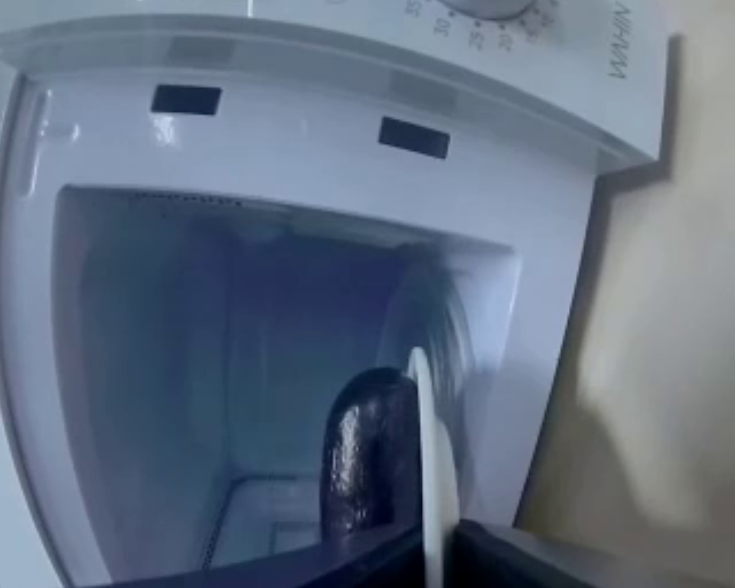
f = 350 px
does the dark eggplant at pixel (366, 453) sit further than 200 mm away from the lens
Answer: No
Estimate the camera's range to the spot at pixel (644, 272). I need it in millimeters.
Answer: 122 mm
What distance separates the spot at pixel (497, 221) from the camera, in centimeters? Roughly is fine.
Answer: 13 cm
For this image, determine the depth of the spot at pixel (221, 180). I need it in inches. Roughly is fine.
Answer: 5 in
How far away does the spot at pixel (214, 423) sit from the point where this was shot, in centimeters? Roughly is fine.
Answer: 35 cm
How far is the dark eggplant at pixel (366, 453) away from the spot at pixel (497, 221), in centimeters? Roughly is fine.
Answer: 10 cm
